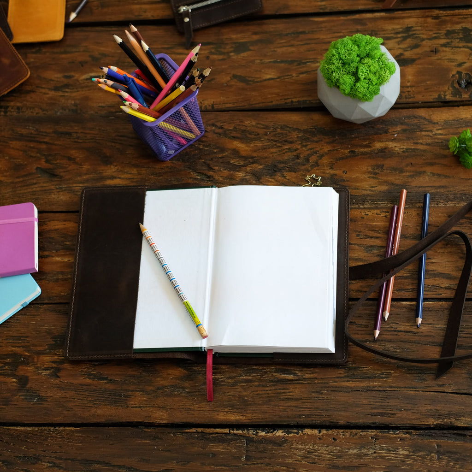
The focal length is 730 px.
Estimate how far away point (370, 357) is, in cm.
85.4
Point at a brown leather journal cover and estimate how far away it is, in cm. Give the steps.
Location: (122, 276)
Opposite edges: (75, 271), (344, 314)
Span in the image = √((344 − 75)² + (314 − 271)²) = 272 px
Physical span ≈ 33.4 cm
Distance = focal length × physical span ÷ span in the image = 730 × 33.4 ÷ 272 = 89.6 cm
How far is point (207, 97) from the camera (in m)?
0.986
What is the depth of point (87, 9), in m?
1.043
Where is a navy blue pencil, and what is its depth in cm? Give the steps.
Location: (422, 261)
Opposite edges: (417, 327), (427, 193)
Span in the image = √((427 − 417)² + (327 − 193)²) = 134 px
Physical span ≈ 16.0 cm
Distance = focal length × physical span ÷ span in the image = 730 × 16.0 ÷ 134 = 87.2 cm
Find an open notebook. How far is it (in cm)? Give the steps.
Location: (217, 270)
Opposite edges: (75, 278), (345, 268)
Span in the image = √((345 − 75)² + (278 − 268)²) = 270 px
Physical span ≈ 32.5 cm
Distance = focal length × physical span ÷ span in the image = 730 × 32.5 ÷ 270 = 87.9 cm
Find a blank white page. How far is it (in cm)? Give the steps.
Location: (274, 269)
Opposite edges: (267, 350), (281, 187)
Span in the image = √((281 − 267)² + (350 − 187)²) = 164 px
Physical span ≈ 19.4 cm
Distance = focal length × physical span ÷ span in the image = 730 × 19.4 ÷ 164 = 86.4 cm
